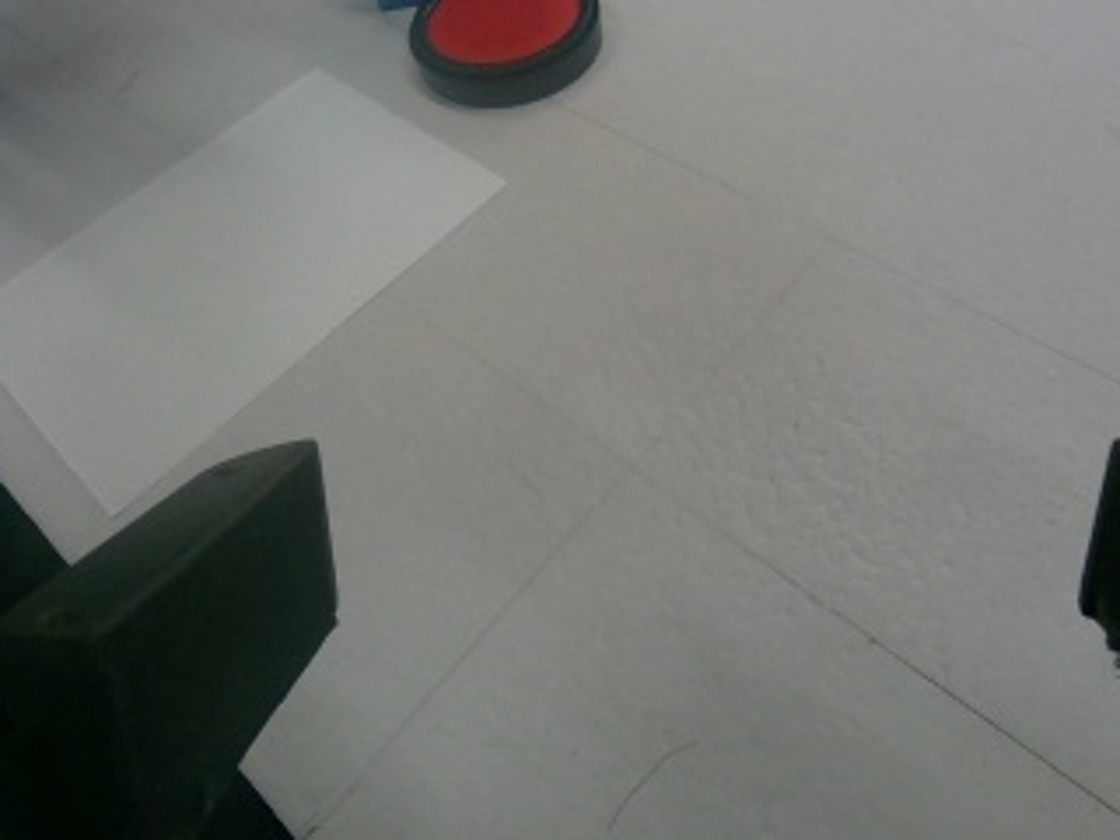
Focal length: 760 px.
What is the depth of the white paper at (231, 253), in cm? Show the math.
True size ≈ 14.4 cm
Edge pixels: (35, 418), (392, 120)
Apparent size = √((392 - 35)² + (418 - 120)²) = 465 px
Distance from the camera = focal length · true size / apparent size = 760 · 14.4 / 465 = 23.5 cm
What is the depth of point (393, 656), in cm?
17.3
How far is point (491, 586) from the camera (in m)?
0.179
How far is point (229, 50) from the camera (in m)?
0.295
